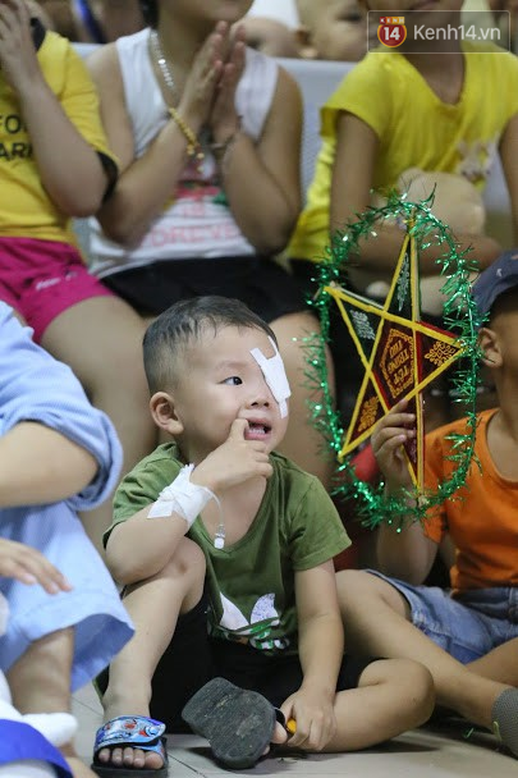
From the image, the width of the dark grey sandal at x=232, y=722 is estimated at 7 centimetres.
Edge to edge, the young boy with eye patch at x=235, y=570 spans 23 centimetres.
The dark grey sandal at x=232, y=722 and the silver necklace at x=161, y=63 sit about 110 centimetres from each other.
